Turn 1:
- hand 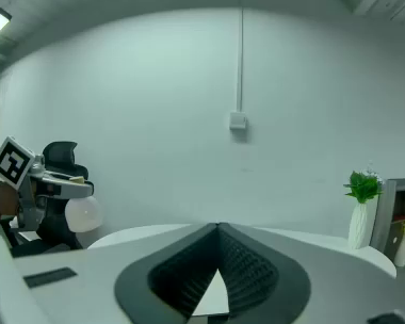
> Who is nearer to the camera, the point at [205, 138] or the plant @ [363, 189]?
plant @ [363, 189]
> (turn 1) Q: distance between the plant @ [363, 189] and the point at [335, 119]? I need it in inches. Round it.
19
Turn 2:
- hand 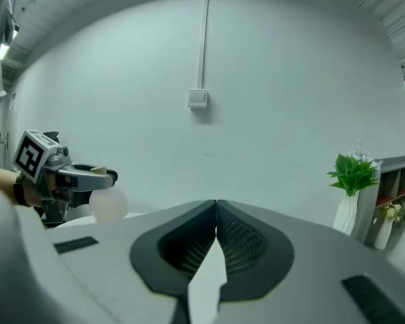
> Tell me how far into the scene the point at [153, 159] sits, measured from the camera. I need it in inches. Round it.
27
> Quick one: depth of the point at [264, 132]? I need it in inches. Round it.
23
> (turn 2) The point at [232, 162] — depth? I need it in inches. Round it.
24
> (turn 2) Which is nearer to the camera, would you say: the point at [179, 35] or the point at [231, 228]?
point at [231, 228]
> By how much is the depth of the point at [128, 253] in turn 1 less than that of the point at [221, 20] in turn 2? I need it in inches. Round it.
17
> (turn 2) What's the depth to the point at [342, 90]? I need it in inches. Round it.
18
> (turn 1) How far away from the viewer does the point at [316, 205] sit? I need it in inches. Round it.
31
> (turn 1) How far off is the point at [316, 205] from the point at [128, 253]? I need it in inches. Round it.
39
